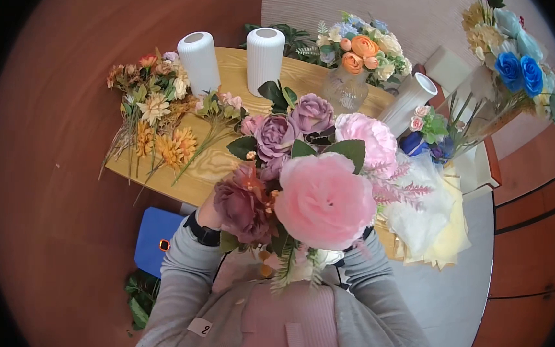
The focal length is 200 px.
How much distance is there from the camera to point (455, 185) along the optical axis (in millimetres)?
503

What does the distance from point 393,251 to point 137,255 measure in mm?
946

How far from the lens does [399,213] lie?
16.95 inches

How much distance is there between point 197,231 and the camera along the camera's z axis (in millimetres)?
287

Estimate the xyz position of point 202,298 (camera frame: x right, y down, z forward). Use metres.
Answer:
(-0.119, 0.192, 0.249)

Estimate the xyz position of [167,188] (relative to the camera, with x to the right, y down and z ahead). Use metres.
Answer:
(-0.277, 0.036, 0.444)

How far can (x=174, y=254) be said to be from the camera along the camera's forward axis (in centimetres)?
29.4

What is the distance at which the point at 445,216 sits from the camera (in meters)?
0.405

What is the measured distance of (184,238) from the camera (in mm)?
288

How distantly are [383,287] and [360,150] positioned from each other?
0.298 meters

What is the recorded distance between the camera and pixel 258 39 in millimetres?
402

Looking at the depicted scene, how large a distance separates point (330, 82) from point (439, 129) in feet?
1.096

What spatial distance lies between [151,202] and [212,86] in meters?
0.544

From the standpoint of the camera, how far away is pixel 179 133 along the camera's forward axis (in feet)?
1.563

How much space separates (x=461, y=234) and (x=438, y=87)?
4.354 ft

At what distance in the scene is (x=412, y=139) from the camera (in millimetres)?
502

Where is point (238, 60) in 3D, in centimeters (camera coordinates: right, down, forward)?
(-14.7, -41.3, 63.1)

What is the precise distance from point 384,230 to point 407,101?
0.348 meters
